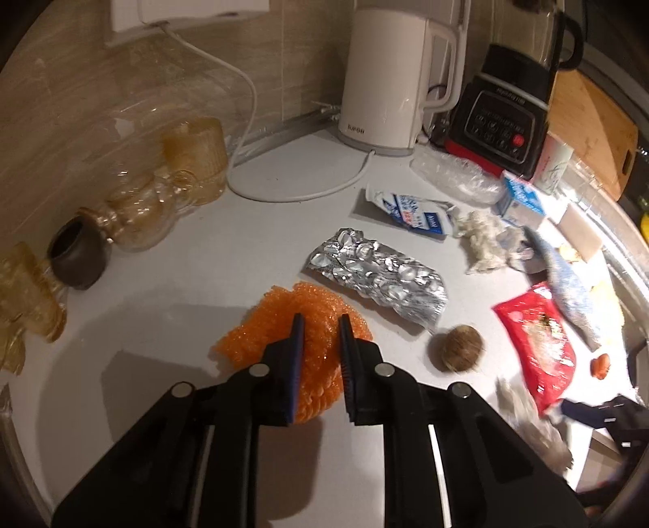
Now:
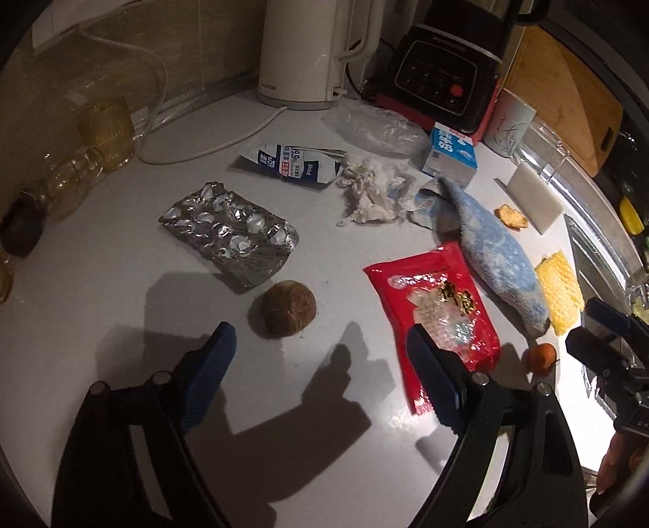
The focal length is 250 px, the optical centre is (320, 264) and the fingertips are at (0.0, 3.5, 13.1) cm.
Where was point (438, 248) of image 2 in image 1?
[533, 287]
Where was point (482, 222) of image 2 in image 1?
[560, 264]
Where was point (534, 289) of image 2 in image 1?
[593, 312]
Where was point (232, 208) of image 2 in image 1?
[379, 257]
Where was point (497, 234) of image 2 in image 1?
[569, 272]
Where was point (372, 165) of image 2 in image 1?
[481, 218]
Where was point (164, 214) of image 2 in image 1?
[309, 260]
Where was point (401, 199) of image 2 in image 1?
[510, 249]
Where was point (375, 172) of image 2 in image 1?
[485, 226]
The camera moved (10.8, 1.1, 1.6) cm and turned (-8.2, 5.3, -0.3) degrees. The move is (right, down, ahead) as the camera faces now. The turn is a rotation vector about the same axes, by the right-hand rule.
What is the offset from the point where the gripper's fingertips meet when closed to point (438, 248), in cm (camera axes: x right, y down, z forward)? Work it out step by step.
In image 1: (533, 287)
Lens distortion: too large to triangulate
Estimated depth ≈ 20.4 cm
Right of the camera ≈ 10.5 cm
Down from the camera ≈ -1.4 cm
From the fingertips = (right, down, depth) − fingertips = (10.5, -1.4, 20.4) − (0.0, 3.5, 13.1) = (10.5, -4.9, 7.3) cm
If I closed now, would that point be between the fingertips? no
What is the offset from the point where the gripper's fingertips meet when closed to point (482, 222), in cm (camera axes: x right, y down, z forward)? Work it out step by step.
In image 1: (560, 264)
Lens distortion: too large to triangulate
Estimated depth ≈ 19.5 cm
Right of the camera ≈ 15.0 cm
Down from the camera ≈ -3.8 cm
From the fingertips = (right, down, depth) − fingertips = (15.0, -3.8, 19.5) − (0.0, 3.5, 13.1) = (15.0, -7.3, 6.4) cm
If I closed now, would that point be between the fingertips? no
